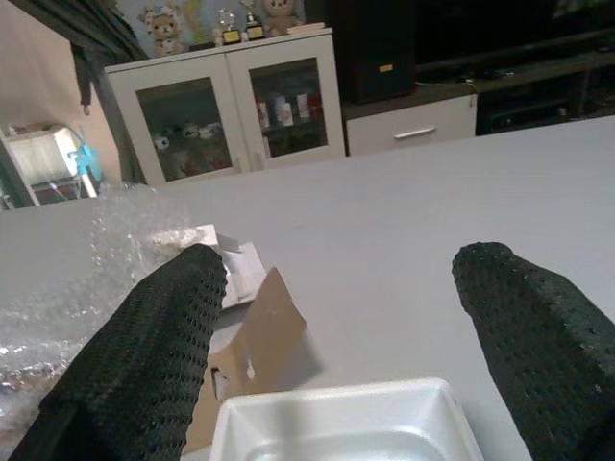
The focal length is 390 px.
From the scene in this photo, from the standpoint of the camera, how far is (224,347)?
253 millimetres

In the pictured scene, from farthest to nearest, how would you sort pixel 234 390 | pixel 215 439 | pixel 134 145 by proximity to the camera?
pixel 134 145 → pixel 234 390 → pixel 215 439

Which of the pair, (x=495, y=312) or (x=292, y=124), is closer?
(x=495, y=312)

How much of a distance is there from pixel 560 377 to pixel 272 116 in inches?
47.58

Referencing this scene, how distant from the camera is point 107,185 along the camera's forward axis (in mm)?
259

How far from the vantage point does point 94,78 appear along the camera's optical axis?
1208mm

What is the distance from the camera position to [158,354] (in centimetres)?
6.4

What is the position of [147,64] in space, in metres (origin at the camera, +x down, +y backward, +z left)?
(-0.427, -1.003, 0.425)

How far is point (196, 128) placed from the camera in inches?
45.14

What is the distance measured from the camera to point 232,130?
1.146 metres

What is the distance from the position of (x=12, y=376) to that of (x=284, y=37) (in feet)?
3.504

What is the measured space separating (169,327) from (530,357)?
6.6 centimetres

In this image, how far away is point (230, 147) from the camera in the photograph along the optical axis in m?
1.166

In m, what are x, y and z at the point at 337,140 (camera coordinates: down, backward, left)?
(-0.286, -1.255, -0.082)

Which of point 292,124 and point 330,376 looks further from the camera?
point 292,124

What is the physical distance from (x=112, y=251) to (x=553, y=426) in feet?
0.828

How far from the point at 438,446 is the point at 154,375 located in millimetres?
151

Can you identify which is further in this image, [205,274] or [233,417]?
[233,417]

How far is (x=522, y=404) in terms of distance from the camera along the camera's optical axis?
2.96 inches

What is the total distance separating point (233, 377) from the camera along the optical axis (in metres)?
0.220

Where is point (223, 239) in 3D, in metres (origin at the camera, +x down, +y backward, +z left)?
(0.008, -0.323, 0.073)

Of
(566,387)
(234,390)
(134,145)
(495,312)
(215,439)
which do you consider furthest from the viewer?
(134,145)
